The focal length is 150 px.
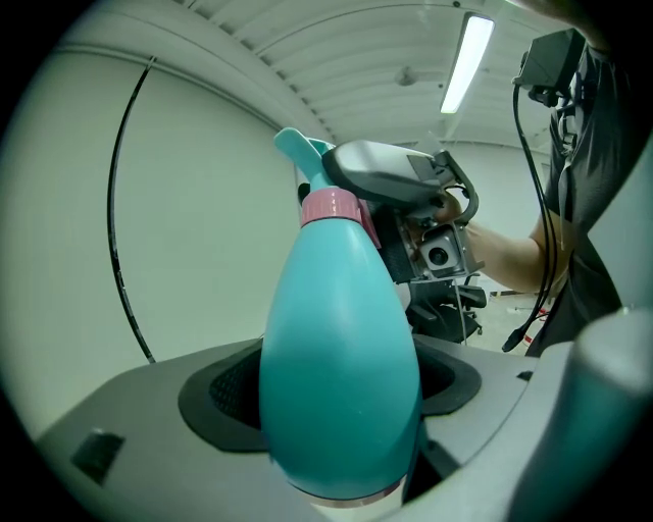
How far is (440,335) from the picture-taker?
3.218 feet

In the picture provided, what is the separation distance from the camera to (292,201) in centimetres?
183.5

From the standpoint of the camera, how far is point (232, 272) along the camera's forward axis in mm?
1092

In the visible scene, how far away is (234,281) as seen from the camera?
3.635 feet

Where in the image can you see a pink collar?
[333, 208]

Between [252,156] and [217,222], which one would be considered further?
[252,156]

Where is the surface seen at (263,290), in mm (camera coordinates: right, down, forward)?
(-650, 287, 1403)

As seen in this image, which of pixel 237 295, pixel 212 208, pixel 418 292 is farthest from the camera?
pixel 418 292

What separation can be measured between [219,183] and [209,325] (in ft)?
3.471

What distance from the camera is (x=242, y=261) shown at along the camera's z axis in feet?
3.897

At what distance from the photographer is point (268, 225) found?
1.474 metres

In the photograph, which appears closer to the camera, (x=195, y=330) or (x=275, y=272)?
(x=195, y=330)

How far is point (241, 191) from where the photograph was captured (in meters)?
1.148

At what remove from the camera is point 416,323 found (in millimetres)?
1200

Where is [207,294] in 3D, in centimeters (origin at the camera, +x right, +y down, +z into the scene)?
(-85.9, 23.6, 89.5)

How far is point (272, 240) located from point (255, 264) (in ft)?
1.110

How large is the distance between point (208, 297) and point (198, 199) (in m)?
0.680

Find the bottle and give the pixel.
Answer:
(339, 367)

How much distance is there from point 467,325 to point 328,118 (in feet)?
9.998
